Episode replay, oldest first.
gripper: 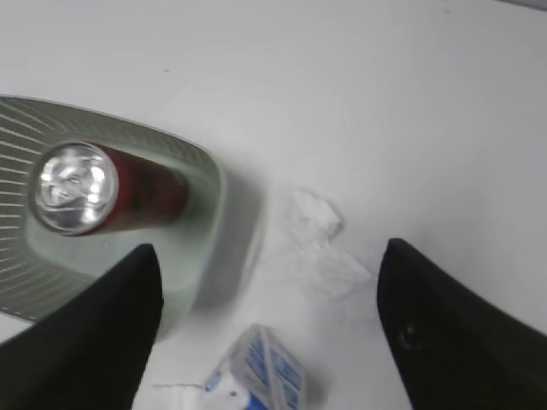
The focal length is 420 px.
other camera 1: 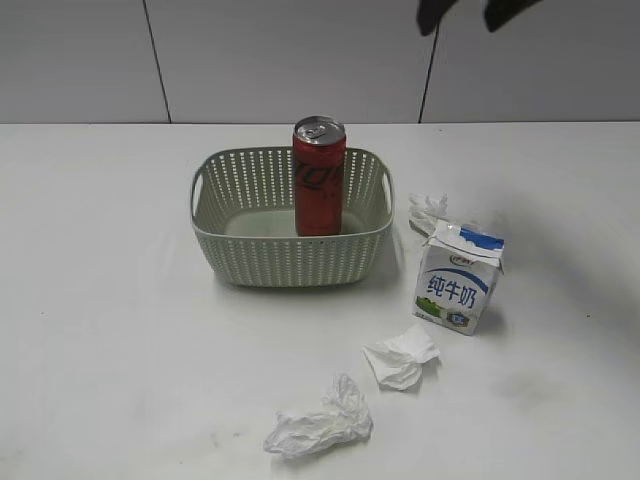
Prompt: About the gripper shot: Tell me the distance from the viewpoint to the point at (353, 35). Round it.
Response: Around 36 centimetres.

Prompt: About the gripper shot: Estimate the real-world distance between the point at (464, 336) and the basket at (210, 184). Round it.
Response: Around 31 centimetres.

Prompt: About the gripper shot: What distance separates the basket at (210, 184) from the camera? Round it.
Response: Around 37 centimetres.

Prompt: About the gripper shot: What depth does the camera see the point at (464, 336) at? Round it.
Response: Around 8 centimetres.

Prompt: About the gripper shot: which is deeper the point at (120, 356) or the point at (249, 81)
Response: The point at (249, 81).

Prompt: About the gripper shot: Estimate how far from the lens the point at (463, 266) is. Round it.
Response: Around 35 centimetres.

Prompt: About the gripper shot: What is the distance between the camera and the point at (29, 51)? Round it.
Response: Around 39 centimetres.

